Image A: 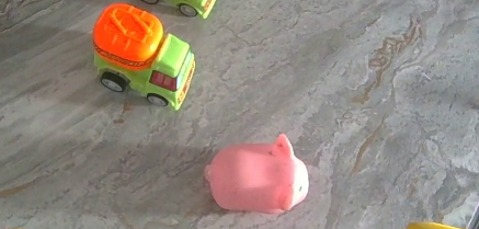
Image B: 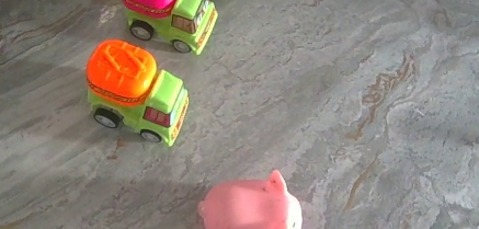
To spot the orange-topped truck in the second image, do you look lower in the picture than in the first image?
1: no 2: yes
2

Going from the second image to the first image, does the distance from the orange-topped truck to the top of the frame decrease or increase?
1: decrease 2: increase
1

